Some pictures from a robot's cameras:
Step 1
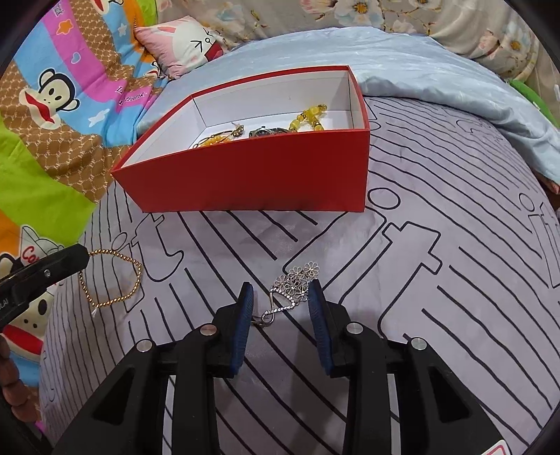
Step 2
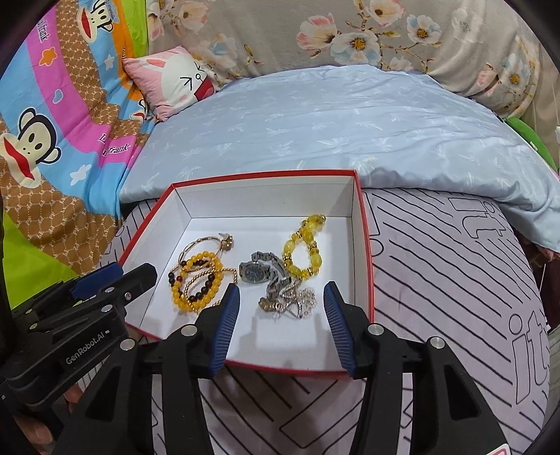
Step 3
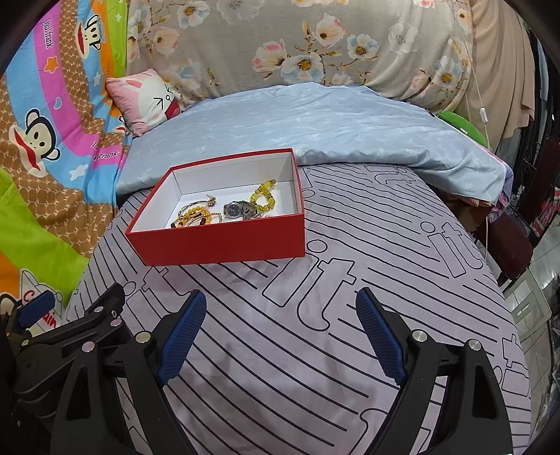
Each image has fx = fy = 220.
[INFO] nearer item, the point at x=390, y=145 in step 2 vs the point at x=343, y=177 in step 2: The point at x=343, y=177 in step 2.
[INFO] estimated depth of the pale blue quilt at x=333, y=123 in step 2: 361 millimeters.
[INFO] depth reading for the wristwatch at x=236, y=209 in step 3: 321 millimeters.
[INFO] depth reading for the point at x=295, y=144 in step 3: 422 millimeters.
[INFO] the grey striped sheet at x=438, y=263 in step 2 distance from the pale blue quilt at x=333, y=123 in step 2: 306 millimeters.
